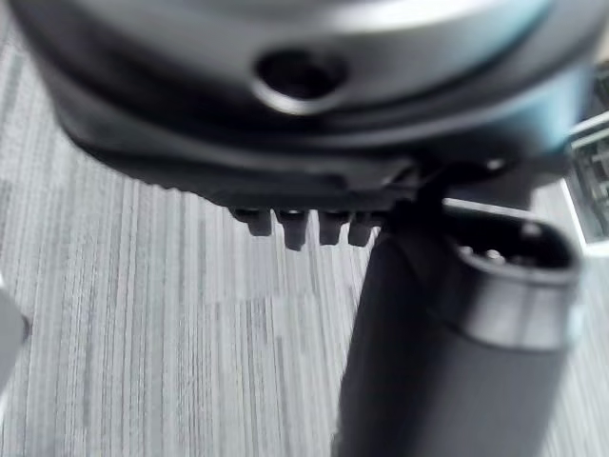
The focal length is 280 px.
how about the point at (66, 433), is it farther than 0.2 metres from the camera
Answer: Yep
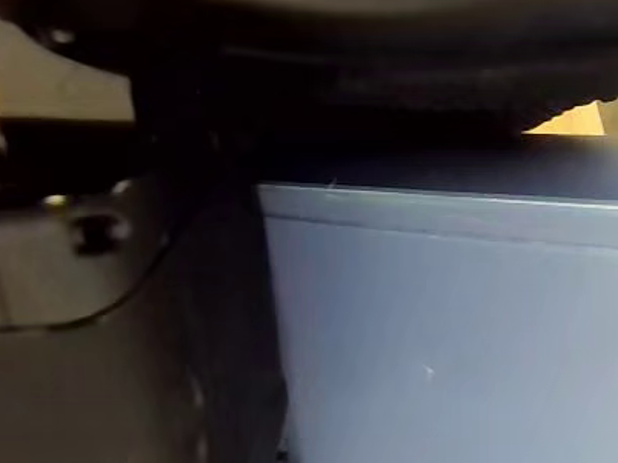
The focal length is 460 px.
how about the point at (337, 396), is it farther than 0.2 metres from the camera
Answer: Nope
